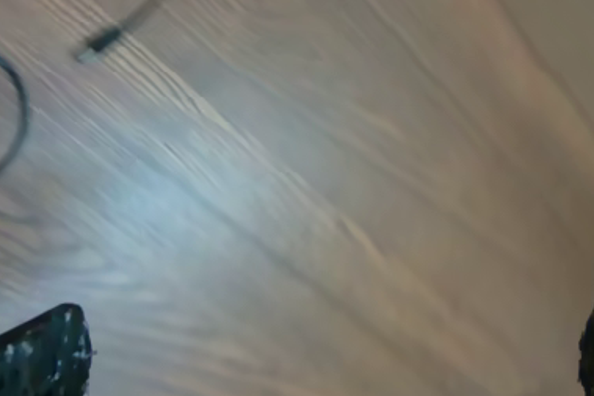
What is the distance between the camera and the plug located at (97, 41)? 42 centimetres
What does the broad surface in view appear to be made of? Wood or a wood-grain laminate.
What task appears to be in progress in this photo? The gripper appears to be open and empty above the surface, possibly approaching a cable, but the exact task is unclear.
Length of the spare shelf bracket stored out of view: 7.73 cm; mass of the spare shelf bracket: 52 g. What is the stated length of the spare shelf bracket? The stated length of the spare shelf bracket is 7.73 cm.
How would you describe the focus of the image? Soft and somewhat blurry.
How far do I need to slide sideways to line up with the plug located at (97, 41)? 20 centimetres left
